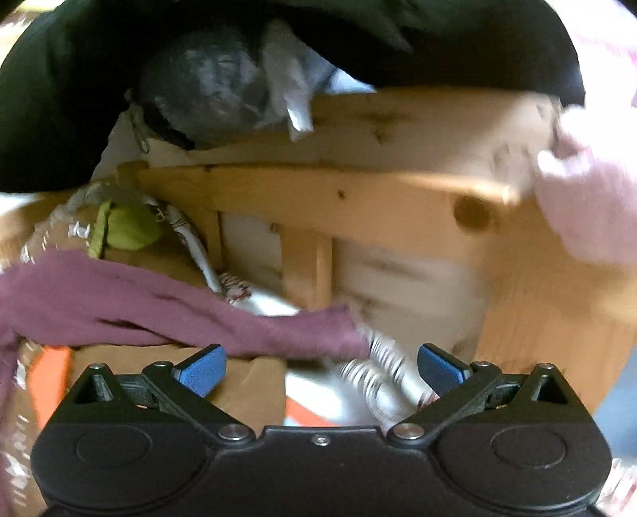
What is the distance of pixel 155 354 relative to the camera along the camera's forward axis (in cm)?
17.8

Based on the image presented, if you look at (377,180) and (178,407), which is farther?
(377,180)

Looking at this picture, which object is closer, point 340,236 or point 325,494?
point 325,494

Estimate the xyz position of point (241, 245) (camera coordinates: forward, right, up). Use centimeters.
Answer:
(32.1, -9.1, 3.1)

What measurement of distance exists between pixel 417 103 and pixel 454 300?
5.52 inches

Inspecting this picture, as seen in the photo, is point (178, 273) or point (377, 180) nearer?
point (377, 180)

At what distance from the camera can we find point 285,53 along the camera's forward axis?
0.153 meters

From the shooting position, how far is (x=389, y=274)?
0.220 m

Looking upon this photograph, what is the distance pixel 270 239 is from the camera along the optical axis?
0.288 meters

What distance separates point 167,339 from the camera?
0.186 metres

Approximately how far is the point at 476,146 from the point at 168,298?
0.238 meters

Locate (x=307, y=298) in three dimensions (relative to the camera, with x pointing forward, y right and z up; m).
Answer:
(0.268, -0.014, -0.023)

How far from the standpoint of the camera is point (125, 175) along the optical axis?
0.414m

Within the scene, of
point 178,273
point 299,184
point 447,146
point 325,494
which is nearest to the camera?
point 325,494

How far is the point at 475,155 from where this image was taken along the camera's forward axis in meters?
0.158

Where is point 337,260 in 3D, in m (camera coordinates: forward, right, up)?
(0.248, 0.013, 0.010)

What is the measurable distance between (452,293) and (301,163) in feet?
0.529

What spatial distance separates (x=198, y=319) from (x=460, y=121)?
0.219 metres

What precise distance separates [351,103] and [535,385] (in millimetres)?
214

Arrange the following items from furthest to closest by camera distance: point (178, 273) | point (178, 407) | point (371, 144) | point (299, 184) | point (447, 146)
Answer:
point (178, 273)
point (299, 184)
point (371, 144)
point (447, 146)
point (178, 407)

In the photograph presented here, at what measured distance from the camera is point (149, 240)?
0.319m

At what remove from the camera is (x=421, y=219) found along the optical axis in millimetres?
173

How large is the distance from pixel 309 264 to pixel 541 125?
0.694ft
